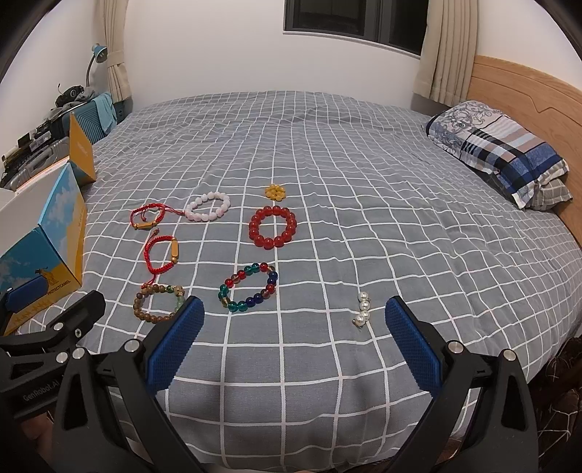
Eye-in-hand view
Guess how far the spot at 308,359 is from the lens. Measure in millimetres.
174 mm

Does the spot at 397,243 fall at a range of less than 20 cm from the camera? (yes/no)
no

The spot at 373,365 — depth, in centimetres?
17 cm

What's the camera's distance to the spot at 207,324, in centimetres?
19 cm

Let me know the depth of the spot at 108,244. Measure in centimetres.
26 cm

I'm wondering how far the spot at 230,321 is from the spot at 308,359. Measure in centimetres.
8 cm

